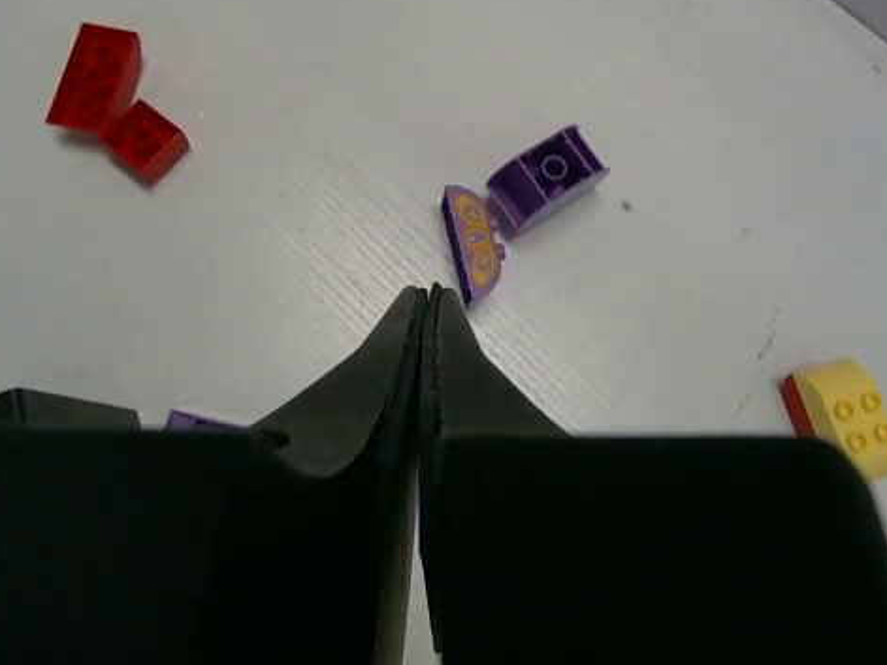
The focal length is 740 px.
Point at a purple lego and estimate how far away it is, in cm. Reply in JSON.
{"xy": [558, 170], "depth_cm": 40.2}
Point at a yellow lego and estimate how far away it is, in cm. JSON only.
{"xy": [833, 400], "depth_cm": 37.5}
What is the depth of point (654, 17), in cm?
47.9
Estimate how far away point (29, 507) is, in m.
0.032
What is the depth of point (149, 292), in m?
0.394
